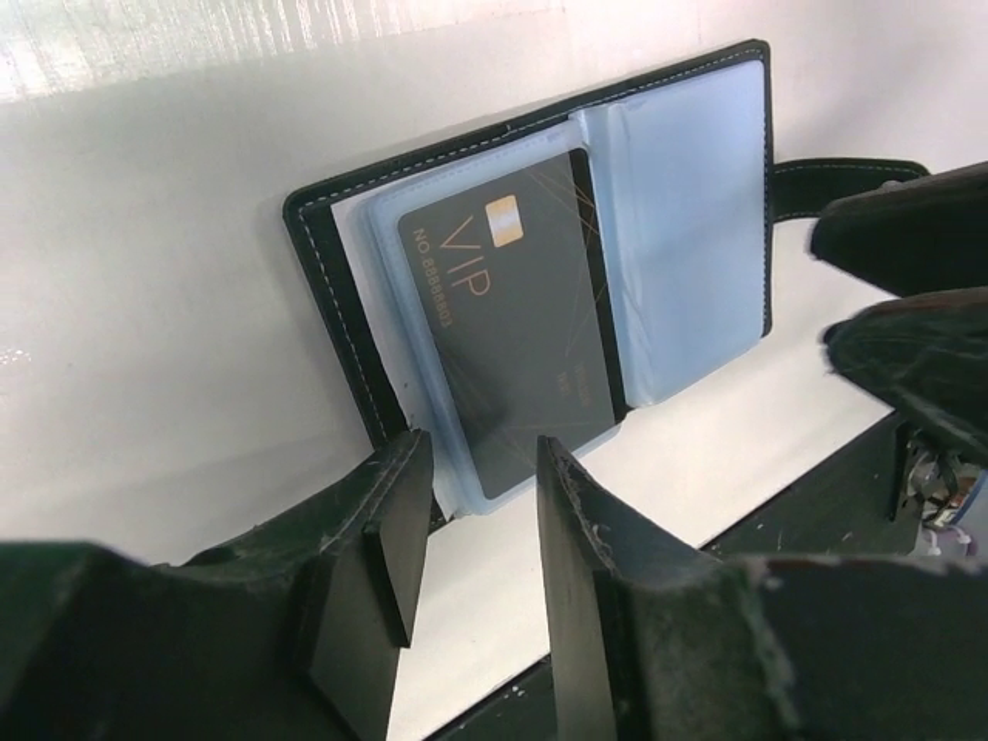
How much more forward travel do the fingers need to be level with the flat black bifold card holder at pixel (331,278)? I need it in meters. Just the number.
0.021

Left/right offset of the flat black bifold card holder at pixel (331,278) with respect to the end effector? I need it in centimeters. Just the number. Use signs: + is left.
3.4

